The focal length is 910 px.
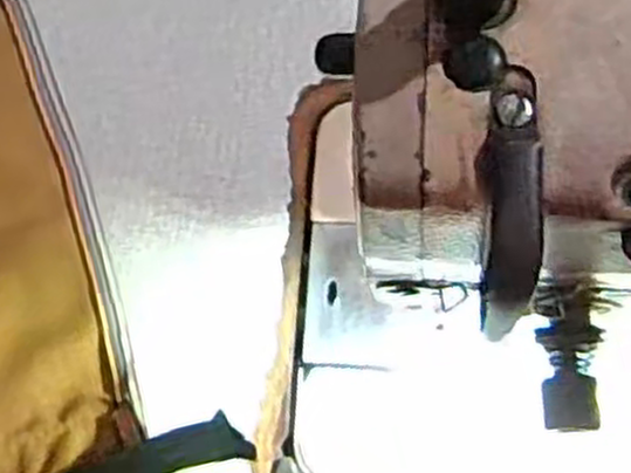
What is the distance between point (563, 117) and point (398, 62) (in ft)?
0.121

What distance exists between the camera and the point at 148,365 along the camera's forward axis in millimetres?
396

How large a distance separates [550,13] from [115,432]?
0.874ft

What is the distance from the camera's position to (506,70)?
188 millimetres

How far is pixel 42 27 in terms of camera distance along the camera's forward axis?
0.449 metres

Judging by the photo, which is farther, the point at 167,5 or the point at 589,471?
the point at 167,5

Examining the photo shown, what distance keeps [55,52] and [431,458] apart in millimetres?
256

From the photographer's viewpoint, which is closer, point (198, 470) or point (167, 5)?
point (198, 470)

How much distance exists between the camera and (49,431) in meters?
0.393

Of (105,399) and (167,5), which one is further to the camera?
(167,5)

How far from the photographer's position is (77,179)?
16.81 inches

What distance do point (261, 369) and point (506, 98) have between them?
9.23 inches

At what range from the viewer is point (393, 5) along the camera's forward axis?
0.197 m

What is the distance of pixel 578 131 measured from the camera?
182mm

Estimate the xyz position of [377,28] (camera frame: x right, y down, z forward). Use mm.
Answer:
(14, -45, 196)

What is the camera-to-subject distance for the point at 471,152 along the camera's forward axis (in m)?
0.183

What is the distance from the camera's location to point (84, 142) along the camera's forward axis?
433 mm

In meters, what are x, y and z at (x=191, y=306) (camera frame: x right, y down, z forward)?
(-0.053, 0.030, 0.408)

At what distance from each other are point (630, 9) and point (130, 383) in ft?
0.896

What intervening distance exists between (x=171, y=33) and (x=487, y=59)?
0.284 m

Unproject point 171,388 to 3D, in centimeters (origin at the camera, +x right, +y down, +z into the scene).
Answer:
(-5.9, 6.4, 39.3)
